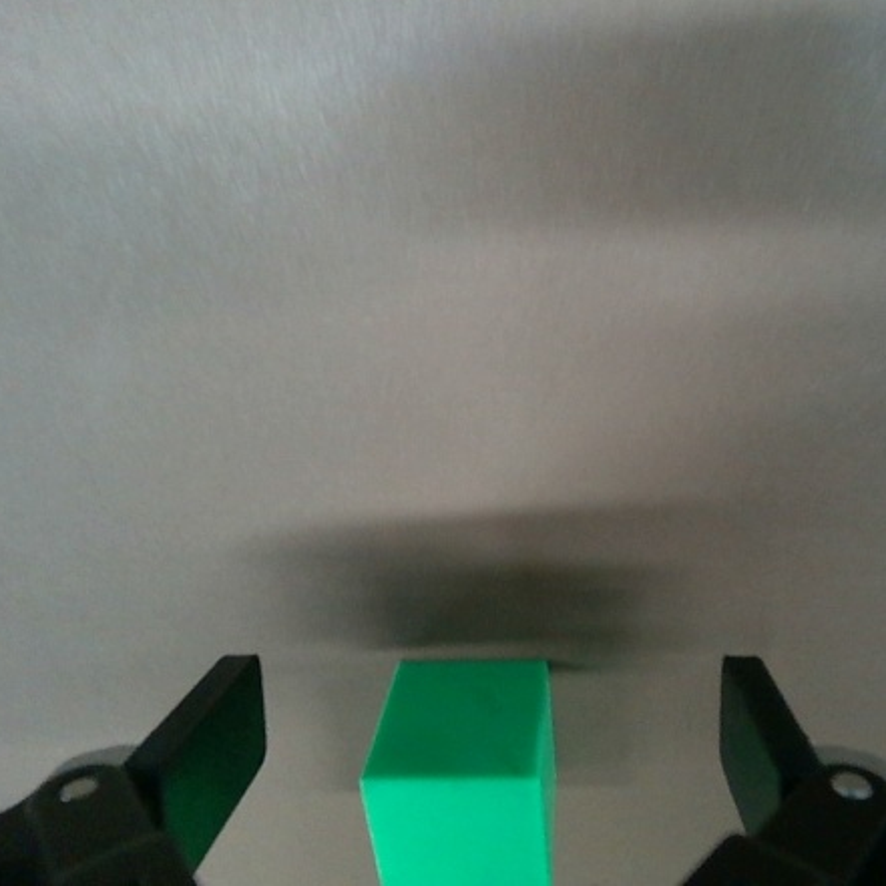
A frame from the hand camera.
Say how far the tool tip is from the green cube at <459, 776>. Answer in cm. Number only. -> 2.7
